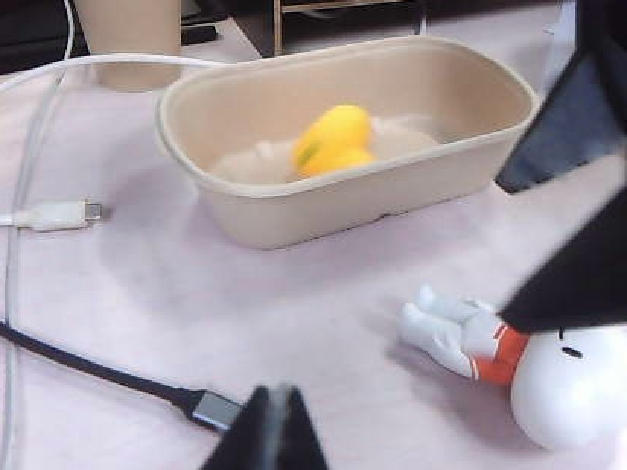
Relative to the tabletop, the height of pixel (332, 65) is 3.9 centimeters.
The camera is 22.2 centimeters above the tabletop.
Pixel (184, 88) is 4.6 centimeters above the tabletop.
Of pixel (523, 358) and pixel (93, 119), pixel (93, 119) is lower.
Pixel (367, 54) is 4.2 centimeters above the tabletop.
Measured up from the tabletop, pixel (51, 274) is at 0.0 centimeters.
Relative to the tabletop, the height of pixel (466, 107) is 1.6 centimeters.
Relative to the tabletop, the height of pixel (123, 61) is 2.2 centimeters.
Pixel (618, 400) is 2.5 centimeters above the tabletop.
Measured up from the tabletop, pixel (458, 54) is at 4.2 centimeters.
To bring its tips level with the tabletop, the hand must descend 13.8 centimeters.
